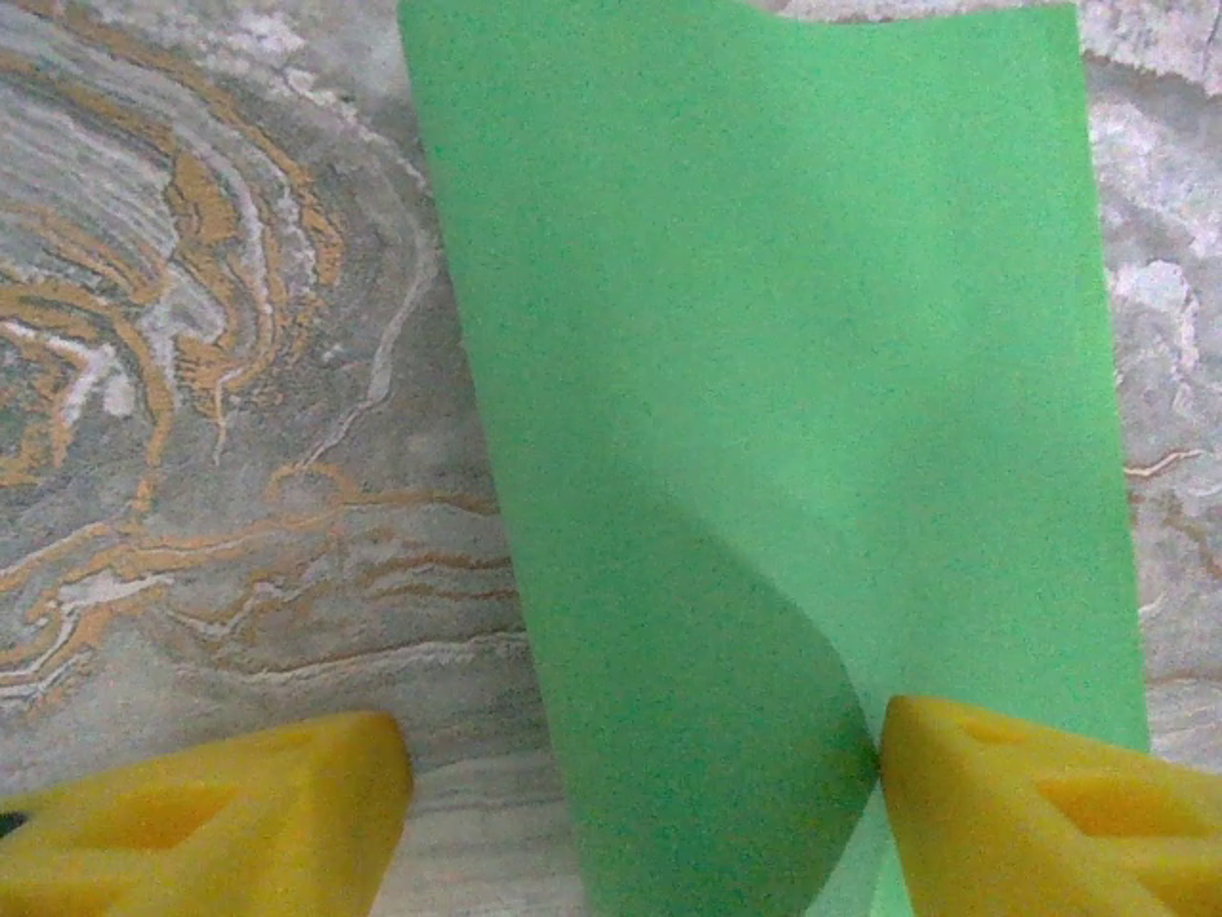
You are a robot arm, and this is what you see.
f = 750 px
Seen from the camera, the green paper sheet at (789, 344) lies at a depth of 0.089 metres.
